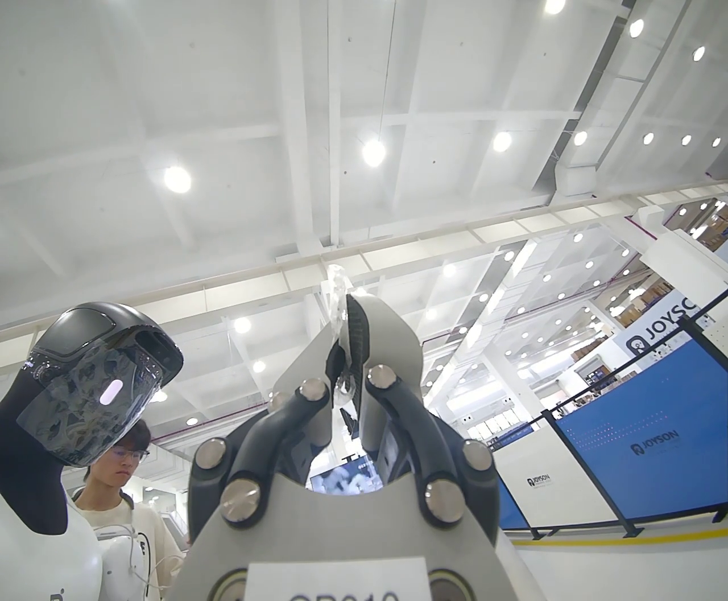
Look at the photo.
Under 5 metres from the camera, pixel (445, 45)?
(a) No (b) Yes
b
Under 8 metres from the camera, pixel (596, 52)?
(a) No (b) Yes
b
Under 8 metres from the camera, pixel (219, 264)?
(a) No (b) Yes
b
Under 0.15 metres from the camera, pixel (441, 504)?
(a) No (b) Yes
b
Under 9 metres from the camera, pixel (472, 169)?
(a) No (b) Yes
b
